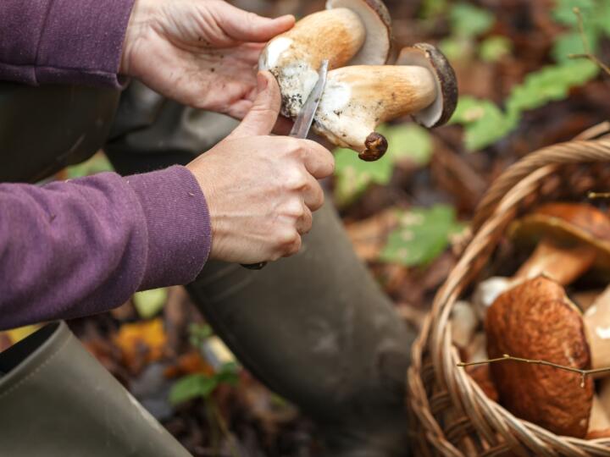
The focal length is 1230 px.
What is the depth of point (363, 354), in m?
1.192
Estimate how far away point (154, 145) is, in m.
1.088
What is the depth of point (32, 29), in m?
0.989
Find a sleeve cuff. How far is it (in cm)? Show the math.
Pixel: (173, 226)
Edge pixels: (168, 168), (178, 283)
Span in pixels = sqrt((178 - 168)^2 + (283 - 168)^2) = 115 px
True span: about 8.2 cm
Distance from the camera = focal length * true span / span in pixels = 1230 * 8.2 / 115 = 87.7 cm
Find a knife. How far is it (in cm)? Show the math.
Pixel: (305, 123)
Edge pixels: (252, 268), (325, 60)
Span in pixels = sqrt((325 - 252)^2 + (268 - 60)^2) = 220 px
True span: about 17.4 cm
Distance from the camera = focal length * true span / span in pixels = 1230 * 17.4 / 220 = 97.3 cm
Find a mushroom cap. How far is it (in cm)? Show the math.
Pixel: (540, 339)
Edge pixels: (520, 285), (562, 434)
Span in pixels = sqrt((562 - 520)^2 + (434 - 285)^2) = 155 px
True span: about 13.1 cm
Distance from the camera = focal length * true span / span in pixels = 1230 * 13.1 / 155 = 104.0 cm
